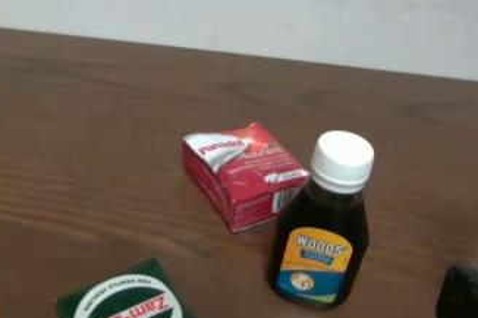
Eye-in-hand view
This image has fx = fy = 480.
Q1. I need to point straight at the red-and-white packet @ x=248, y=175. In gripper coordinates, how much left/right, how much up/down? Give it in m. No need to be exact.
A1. right: 0.03 m, then down: 0.11 m

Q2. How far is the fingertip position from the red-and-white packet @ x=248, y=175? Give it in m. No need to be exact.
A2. 0.25 m

